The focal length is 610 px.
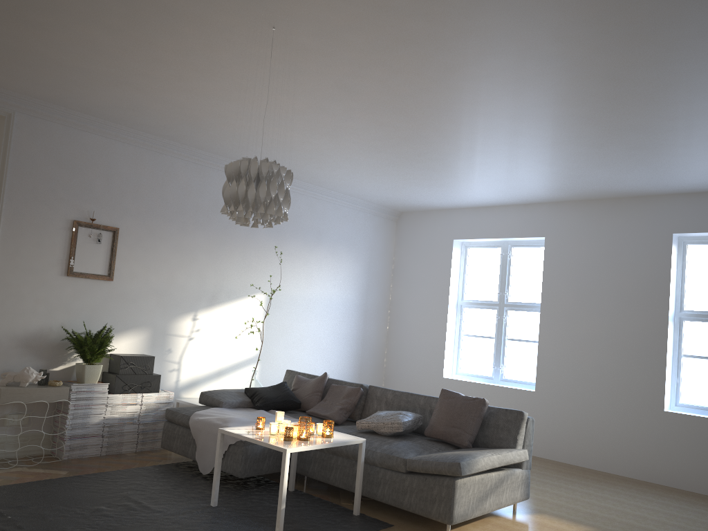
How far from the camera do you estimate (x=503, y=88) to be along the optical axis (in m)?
3.77

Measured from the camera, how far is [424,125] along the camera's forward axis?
4598mm

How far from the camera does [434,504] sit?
3.82 meters

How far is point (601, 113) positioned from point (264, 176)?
93.9 inches

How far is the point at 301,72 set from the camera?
12.5ft

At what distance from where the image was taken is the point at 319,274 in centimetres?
723

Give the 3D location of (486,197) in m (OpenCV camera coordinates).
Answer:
(1.48, -0.87, 6.86)

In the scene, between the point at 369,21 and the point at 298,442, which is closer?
the point at 369,21

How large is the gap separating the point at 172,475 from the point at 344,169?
3.26 m

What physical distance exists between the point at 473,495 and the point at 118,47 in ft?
11.6

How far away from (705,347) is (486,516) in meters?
3.09

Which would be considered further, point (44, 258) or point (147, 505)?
point (44, 258)

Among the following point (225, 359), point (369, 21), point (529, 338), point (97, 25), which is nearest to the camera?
point (369, 21)

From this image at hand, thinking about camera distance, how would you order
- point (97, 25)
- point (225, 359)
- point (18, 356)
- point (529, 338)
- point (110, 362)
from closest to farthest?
1. point (97, 25)
2. point (18, 356)
3. point (110, 362)
4. point (225, 359)
5. point (529, 338)

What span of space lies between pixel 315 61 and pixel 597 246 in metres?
4.08

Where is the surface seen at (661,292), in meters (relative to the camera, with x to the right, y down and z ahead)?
(3.00, 0.17, 5.98)

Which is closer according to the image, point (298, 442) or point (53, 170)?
point (298, 442)

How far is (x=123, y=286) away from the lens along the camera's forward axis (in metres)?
5.43

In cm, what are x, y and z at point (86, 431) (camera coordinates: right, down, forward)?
(-215, 126, 494)

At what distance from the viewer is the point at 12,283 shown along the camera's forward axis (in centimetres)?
475

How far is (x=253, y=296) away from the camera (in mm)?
6237

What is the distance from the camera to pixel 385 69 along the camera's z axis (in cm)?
365

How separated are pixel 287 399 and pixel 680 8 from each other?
13.2ft
